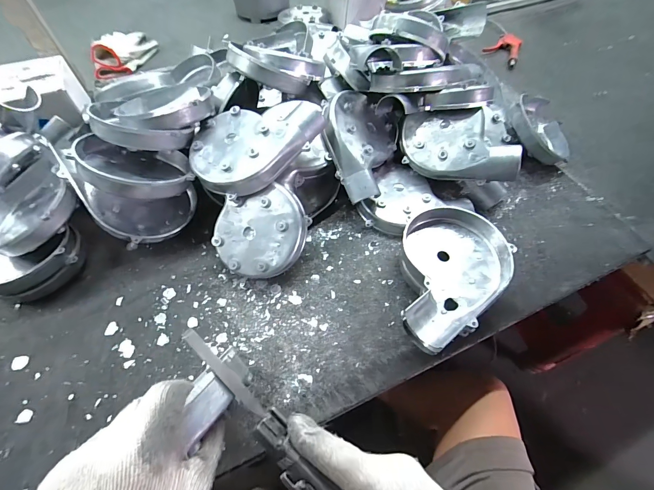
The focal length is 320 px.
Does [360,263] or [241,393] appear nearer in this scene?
[241,393]

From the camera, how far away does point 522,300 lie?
0.476m

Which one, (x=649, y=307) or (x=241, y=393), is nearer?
(x=241, y=393)

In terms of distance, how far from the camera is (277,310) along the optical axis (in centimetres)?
47.0

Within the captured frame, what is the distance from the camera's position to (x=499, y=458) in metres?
0.489

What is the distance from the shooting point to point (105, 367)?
418 millimetres

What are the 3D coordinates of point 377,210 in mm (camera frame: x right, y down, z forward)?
(85, -57, 536)

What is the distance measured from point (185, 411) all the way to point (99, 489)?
0.194 feet

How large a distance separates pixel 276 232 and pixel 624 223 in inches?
22.17

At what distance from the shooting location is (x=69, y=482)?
7.24 inches

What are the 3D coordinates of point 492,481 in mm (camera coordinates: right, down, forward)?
(235, 336, 454)

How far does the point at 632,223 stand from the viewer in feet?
1.786

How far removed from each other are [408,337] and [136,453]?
350 millimetres

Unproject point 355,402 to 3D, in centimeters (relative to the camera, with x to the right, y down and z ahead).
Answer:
(3.6, 20.3, 41.2)

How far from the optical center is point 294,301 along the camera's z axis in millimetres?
478

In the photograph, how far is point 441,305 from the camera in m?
0.424

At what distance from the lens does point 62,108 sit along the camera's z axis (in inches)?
21.86

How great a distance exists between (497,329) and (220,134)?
493 mm

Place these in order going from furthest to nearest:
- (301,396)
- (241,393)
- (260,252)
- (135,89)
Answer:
(135,89), (260,252), (301,396), (241,393)

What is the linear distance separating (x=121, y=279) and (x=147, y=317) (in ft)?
0.264

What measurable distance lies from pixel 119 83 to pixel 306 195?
0.346 metres

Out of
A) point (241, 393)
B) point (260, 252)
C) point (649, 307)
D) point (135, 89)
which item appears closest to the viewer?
point (241, 393)

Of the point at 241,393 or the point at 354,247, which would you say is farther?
the point at 354,247
